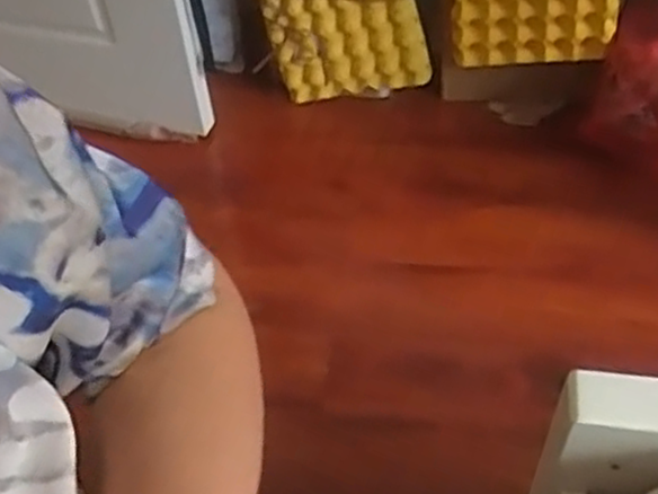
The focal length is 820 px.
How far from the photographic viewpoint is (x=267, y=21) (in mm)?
1576

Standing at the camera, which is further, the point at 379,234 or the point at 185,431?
the point at 379,234

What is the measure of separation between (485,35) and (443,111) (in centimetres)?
18.2

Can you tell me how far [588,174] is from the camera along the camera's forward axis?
1486 mm

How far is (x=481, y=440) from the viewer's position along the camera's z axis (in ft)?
3.592

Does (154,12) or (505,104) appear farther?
(505,104)

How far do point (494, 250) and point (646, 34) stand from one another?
20.54 inches

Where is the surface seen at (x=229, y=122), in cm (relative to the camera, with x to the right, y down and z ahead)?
(-20.3, -25.4, 165.9)

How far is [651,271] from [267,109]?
804 mm

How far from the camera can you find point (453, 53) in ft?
5.066

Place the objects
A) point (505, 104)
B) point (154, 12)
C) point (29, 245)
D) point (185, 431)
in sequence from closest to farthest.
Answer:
point (29, 245) → point (185, 431) → point (154, 12) → point (505, 104)

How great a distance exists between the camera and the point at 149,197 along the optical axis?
0.366 m

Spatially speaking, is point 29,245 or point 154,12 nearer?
point 29,245

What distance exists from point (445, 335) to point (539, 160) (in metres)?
0.454

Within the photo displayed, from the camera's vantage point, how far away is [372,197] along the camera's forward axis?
4.941ft

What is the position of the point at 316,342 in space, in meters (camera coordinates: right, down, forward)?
(-0.020, 0.151, 1.293)

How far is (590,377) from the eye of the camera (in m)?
0.657

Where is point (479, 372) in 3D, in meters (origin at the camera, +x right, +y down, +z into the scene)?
(0.220, 0.183, 1.195)

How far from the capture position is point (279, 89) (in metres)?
1.674

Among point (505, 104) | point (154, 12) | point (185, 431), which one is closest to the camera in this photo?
point (185, 431)

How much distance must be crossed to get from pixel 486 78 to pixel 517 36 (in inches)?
4.38

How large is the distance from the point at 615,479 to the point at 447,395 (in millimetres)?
455

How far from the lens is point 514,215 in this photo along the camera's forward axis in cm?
145.2
